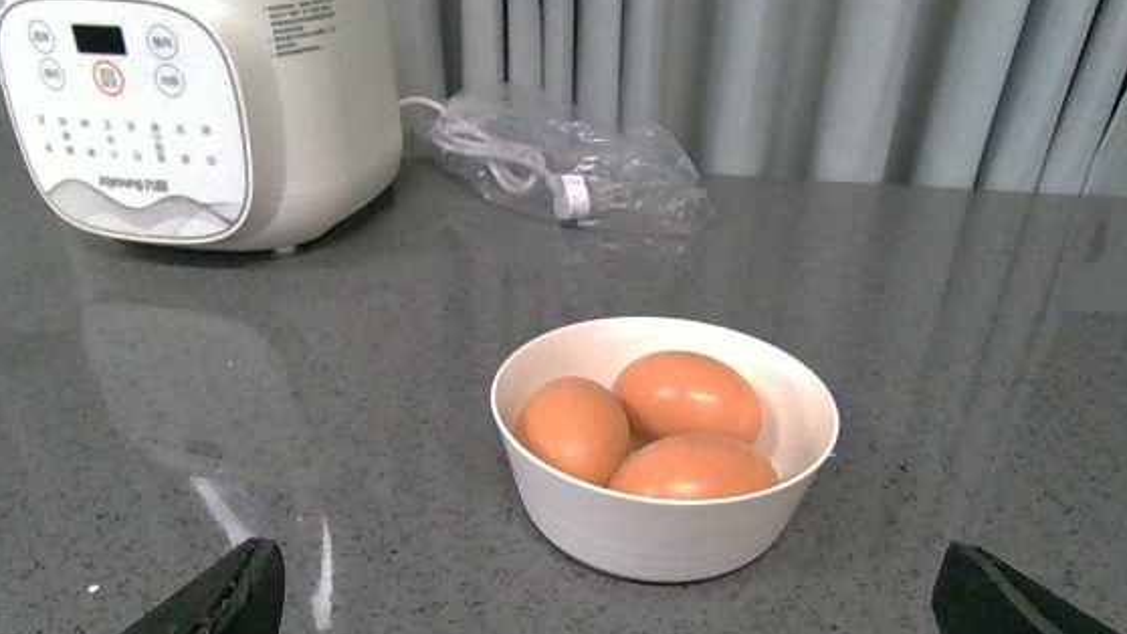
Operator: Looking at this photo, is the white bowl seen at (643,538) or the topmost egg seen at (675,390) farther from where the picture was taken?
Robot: The topmost egg
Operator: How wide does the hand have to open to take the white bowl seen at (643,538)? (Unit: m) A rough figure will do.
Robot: 0.10 m
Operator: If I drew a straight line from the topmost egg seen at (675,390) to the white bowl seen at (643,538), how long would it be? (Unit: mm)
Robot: 72 mm
